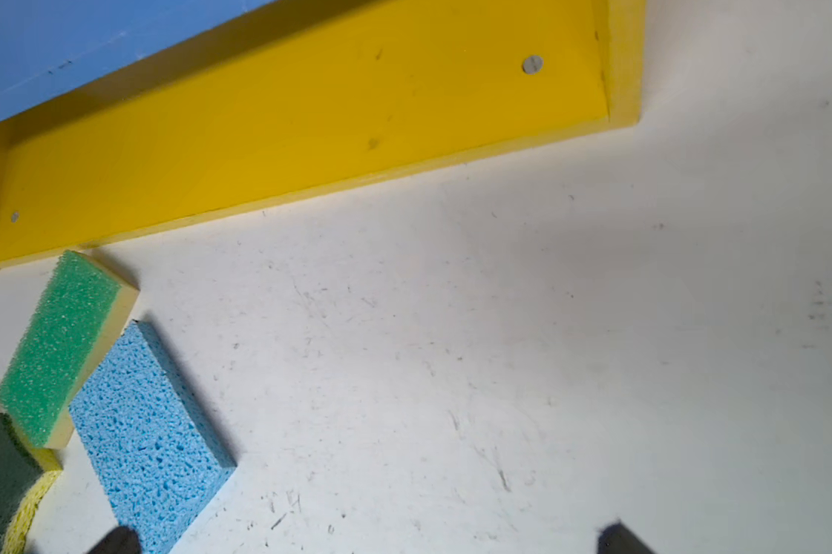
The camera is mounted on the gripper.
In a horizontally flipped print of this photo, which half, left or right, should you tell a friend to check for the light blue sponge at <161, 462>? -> right
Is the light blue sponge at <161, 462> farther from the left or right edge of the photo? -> right
